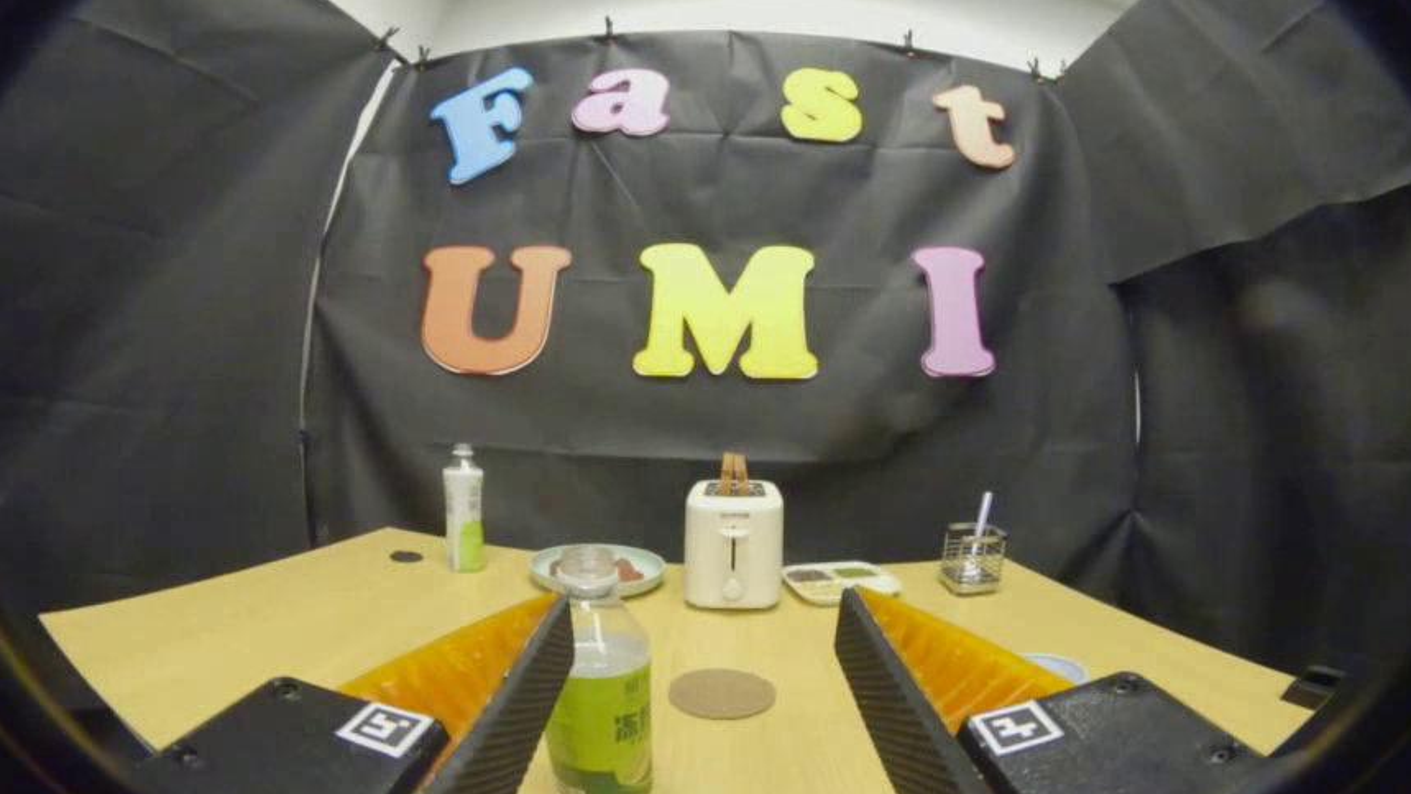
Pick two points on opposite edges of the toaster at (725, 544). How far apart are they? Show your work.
True size ≈ 11.7 cm
Opposite edges: (685, 544), (782, 544)
Apparent size = 782 - 685 = 97 px
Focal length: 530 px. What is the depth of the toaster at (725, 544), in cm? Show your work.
Depth = focal length * true size / apparent size = 530 * 11.7 / 97 = 63.9 cm
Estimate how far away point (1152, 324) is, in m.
0.84
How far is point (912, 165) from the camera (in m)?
1.02
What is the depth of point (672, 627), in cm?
54.3
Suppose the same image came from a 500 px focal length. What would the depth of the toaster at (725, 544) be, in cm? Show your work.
Depth = focal length * true size / apparent size = 500 * 11.7 / 97 = 60.3 cm
